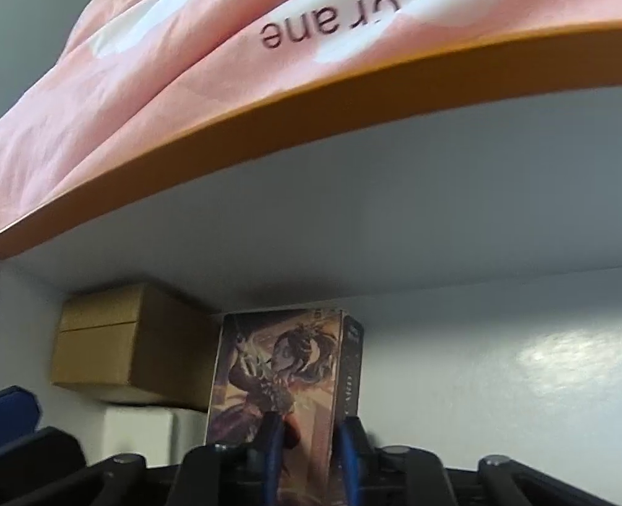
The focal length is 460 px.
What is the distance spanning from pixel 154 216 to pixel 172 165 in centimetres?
2.8

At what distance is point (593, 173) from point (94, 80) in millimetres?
341

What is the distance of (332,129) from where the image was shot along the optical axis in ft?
0.333

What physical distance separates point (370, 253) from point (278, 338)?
1.79 inches

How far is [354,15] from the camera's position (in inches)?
9.59

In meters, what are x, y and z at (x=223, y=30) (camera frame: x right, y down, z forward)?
(-0.055, -0.144, 0.270)

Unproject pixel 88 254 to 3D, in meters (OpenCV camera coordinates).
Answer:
(-0.085, -0.002, 0.163)

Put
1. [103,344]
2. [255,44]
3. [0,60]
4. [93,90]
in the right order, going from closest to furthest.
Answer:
[103,344] < [255,44] < [93,90] < [0,60]

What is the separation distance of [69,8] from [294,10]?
1.485 meters

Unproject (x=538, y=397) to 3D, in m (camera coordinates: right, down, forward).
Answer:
(0.081, 0.049, 0.145)

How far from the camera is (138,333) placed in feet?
0.566

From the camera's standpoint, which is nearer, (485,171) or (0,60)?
(485,171)

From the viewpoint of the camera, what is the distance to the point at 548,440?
0.137m

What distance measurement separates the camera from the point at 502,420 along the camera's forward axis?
0.147 meters

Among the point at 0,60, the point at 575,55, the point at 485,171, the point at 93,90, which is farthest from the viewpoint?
the point at 0,60

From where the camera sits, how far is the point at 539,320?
155 mm

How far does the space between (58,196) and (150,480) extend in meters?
0.093

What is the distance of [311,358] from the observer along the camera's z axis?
153mm

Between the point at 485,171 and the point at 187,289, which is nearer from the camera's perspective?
the point at 485,171

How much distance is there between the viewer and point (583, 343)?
144 millimetres

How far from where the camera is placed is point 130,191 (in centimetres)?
12.7

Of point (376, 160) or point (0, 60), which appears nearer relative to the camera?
point (376, 160)

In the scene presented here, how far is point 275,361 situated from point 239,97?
0.178 meters
